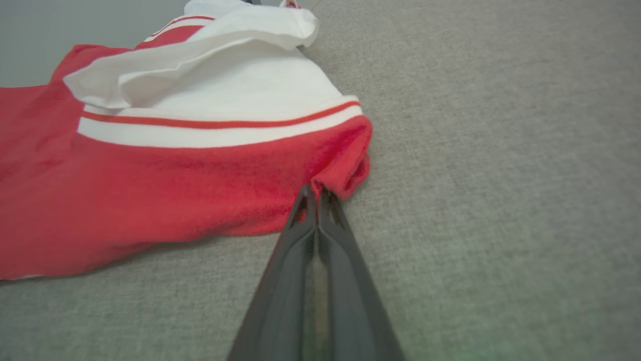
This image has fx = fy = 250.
Where along the depth axis is the point at <241, 74>, counting from the camera? Answer: 12.1 centimeters.
how far is the point at <164, 243> from the point at <55, 29> in real life Answer: 73.9 centimeters.
how far away is the point at <55, 29> from the camera in this shot Answer: 49.9 centimeters.
please estimate depth for the point at <65, 328> Answer: 9.0 centimeters.
For this photo, is the point at <164, 243> or the point at <374, 78> closer to the camera? Answer: The point at <164, 243>.
